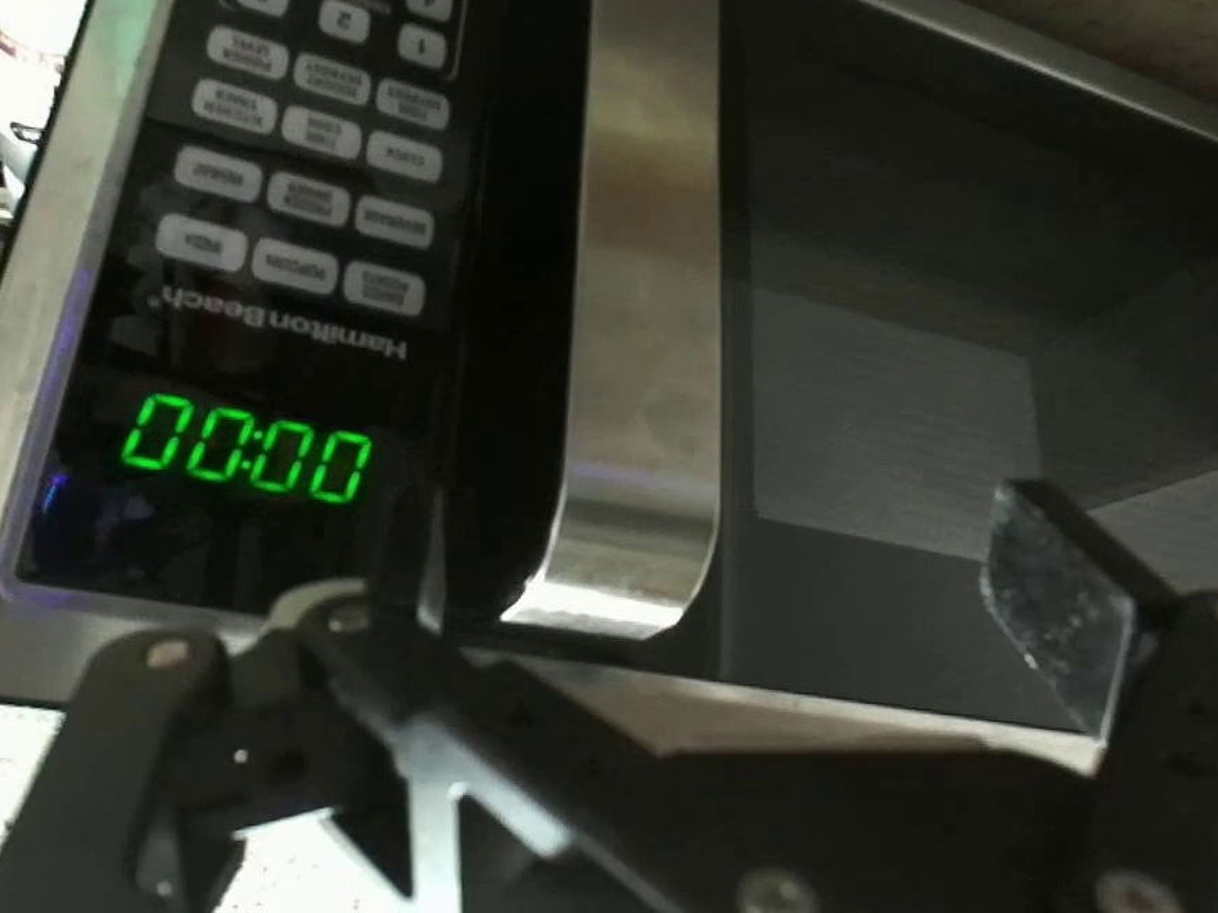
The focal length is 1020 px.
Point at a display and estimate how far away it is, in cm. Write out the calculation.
Position in the image: (268, 457)
Endpoints: (131, 427), (363, 470)
Size in pixels = √((363 − 131)² + (470 − 427)²) = 236 px
Actual size ≈ 4.3 cm
Depth = focal length × actual size ÷ size in pixels = 1020 × 4.3 ÷ 236 = 18.6 cm
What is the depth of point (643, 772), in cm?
8.4
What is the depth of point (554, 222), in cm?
19.9
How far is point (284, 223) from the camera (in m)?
0.21
